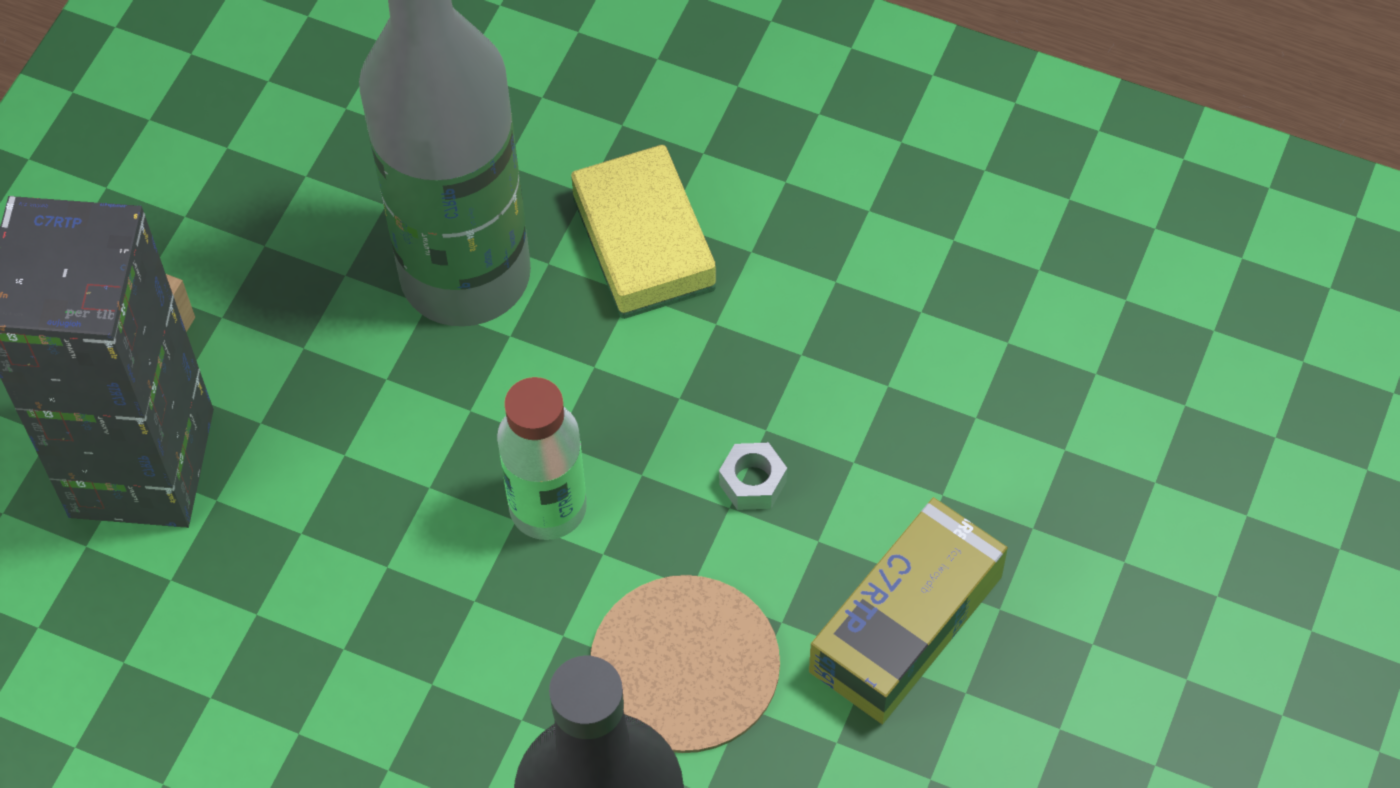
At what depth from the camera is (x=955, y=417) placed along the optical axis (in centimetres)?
150.2

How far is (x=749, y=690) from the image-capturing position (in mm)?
1420

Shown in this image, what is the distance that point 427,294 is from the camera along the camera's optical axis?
4.962 feet

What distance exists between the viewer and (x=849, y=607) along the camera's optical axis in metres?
1.404

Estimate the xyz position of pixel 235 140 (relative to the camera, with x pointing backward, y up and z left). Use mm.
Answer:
(-1599, 150, 276)

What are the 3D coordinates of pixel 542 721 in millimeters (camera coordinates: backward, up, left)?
(-1417, -172, 83)

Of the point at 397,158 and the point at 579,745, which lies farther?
the point at 397,158

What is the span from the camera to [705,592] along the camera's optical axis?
57.00 inches

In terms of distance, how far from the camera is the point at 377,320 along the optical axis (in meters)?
1.538

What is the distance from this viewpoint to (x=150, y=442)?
4.553ft

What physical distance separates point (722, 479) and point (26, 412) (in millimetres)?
371

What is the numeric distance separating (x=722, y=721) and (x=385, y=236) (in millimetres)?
361

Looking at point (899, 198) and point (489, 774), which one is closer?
point (489, 774)

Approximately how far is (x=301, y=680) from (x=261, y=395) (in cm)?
17.7

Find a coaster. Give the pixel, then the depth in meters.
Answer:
(691, 659), 1.429 meters

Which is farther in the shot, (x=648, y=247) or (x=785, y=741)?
(x=648, y=247)

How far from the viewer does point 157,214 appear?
1.575m

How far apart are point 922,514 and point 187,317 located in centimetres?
43.4
